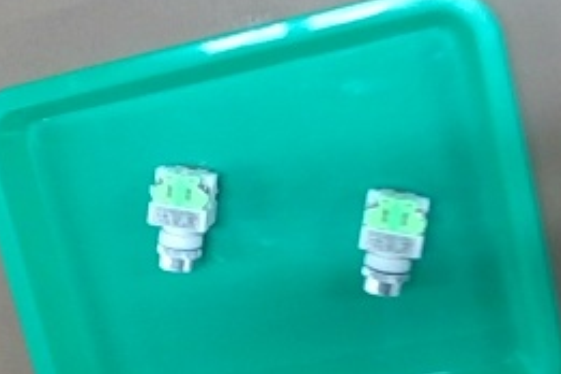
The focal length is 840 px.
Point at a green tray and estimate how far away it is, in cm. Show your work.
Position in the image: (44, 280)
Edges: (14, 301), (533, 190)
Apparent size = sqrt((533 - 14)**2 + (301 - 190)**2) = 531 px
Real size ~ 32.9 cm
Distance = focal length * real size / apparent size = 840 * 32.9 / 531 = 52.0 cm
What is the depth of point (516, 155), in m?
0.480
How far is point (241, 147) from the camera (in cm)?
52.6
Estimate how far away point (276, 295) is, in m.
0.540
